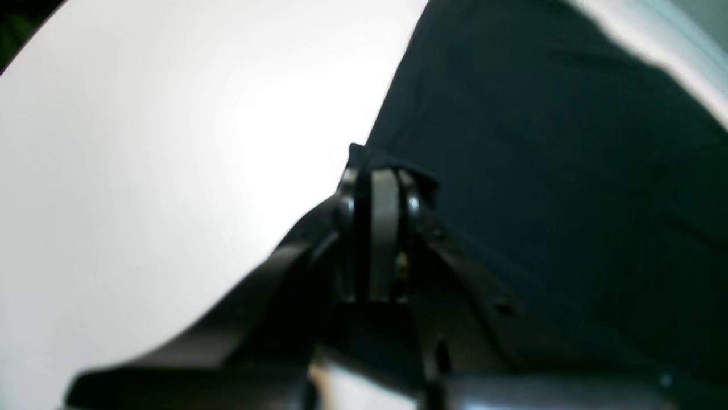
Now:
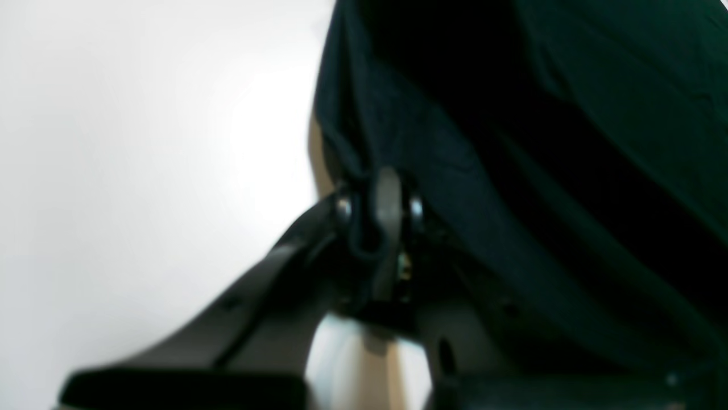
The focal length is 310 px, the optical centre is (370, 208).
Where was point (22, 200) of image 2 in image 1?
[200, 244]
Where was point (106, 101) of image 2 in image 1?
[243, 194]
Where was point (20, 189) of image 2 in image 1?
[199, 238]
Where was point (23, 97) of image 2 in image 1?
[204, 191]
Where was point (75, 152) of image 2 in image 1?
[227, 220]
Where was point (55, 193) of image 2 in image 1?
[216, 241]
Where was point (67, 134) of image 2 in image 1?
[224, 210]
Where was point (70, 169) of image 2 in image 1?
[223, 229]
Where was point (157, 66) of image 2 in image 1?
[269, 175]
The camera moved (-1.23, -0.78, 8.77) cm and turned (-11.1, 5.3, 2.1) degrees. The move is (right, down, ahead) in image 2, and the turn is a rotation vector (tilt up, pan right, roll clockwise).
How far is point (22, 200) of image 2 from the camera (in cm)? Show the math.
Same point in image 1: (200, 244)
Lens distortion: too large to triangulate
Depth ≈ 9.8 cm
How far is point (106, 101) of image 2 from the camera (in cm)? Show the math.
Same point in image 1: (243, 194)
Lens distortion: small
Corrected for the turn = (243, 194) rotated by (11.1, -5.3, -2.1) degrees = (202, 136)
Disparity in x = 202 - 106 = 96 px
Pixels from centre = 202 - 370 = -168 px
Depth = (focal length * move right - pixels from centre * move ahead) / disparity = (310 * (-1.23) - (-168) * 8.77) / 96 = (-381.3 - (-1473.36)) / 96 = 1092.06 / 96 = 11.4 cm
